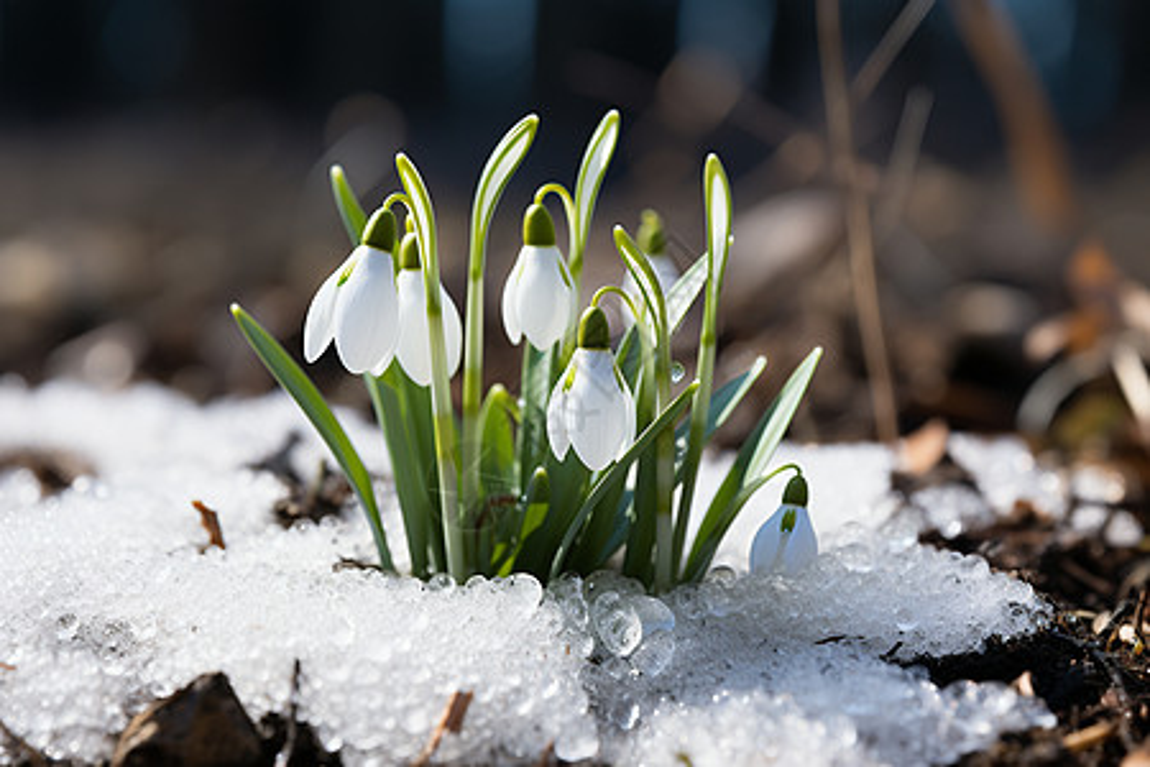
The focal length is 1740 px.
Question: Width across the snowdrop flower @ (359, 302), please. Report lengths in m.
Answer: 0.014 metres

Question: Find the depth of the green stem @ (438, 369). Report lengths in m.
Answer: 0.312 metres

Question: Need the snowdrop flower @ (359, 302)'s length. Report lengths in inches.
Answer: 1.1 inches

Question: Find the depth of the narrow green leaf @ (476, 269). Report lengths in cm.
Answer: 31.2 centimetres

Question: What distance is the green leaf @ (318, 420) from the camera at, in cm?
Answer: 32.7 centimetres

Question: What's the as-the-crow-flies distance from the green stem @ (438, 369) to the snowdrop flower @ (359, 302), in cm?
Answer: 2.5 centimetres

